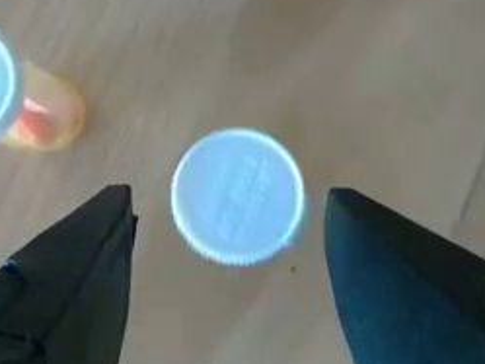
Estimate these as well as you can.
Prompt: Width of the white cap at (238, 183) please.
Response: Approx. 0.026 m

